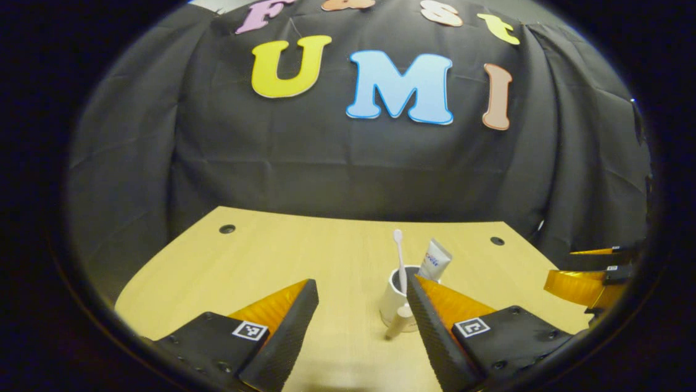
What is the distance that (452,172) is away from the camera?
0.640 metres

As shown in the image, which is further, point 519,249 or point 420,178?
point 420,178

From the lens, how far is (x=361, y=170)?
66.6 centimetres

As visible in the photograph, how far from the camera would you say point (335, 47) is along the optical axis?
20.10 inches

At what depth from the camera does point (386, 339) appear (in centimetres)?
21.6

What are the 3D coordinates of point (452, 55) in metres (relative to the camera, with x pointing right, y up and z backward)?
(0.385, 0.602, -0.477)

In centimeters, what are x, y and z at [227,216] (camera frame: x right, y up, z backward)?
(-39.1, -7.8, -55.1)

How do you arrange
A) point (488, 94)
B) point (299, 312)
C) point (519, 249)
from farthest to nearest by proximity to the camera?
point (488, 94) → point (519, 249) → point (299, 312)

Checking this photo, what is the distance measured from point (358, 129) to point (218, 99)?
61.1cm

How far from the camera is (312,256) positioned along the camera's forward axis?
1.359ft

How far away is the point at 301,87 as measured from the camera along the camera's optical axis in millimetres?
571

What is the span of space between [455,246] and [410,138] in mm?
414

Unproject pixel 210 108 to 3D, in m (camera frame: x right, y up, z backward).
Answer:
(-0.586, 0.409, -0.605)

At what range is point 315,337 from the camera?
215mm

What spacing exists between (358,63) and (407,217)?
663mm

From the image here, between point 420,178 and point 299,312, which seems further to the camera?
point 420,178

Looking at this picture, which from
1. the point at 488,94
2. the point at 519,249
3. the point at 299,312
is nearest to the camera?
the point at 299,312

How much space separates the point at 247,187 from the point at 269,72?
51.6cm

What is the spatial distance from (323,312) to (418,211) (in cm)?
55.0

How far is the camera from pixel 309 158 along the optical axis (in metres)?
0.664

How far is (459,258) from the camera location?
0.395 m

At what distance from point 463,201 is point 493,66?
0.648m
